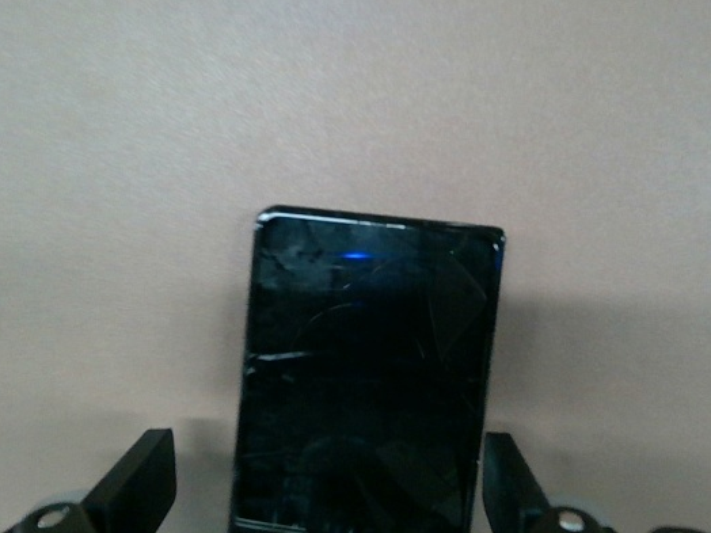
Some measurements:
What distance separates the spot at (x=514, y=412) from the camera?
a) 312 mm
b) 162 mm
Answer: b) 162 mm
At what distance from the camera does the spot at (x=152, y=530) appear?
a) 591 mm
b) 1229 mm
c) 284 mm
d) 137 mm
Answer: d) 137 mm
Roughly how far is the spot at (x=107, y=76) from the spot at (x=152, y=530) in the actual scene?
a) 127 mm
b) 206 mm
Answer: a) 127 mm
need distance the spot at (x=409, y=360) to the spot at (x=101, y=98)
a) 545 mm
b) 118 mm
c) 55 mm
d) 253 mm
Answer: b) 118 mm
How far off is the spot at (x=409, y=360) from whoever took this picture?
a) 64 mm
b) 140 mm
c) 305 mm
Answer: b) 140 mm
